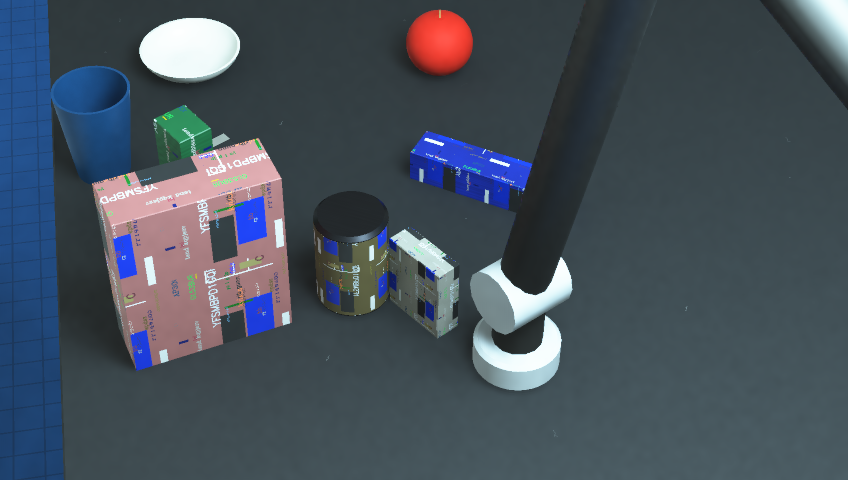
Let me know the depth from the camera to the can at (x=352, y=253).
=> Around 1.51 meters
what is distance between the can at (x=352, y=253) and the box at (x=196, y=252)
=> Around 0.15 meters
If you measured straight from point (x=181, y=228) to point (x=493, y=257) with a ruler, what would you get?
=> Around 0.37 meters
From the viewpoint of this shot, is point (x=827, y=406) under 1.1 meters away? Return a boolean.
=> False
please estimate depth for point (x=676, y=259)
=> Around 1.64 meters
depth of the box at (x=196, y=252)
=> Around 1.45 meters
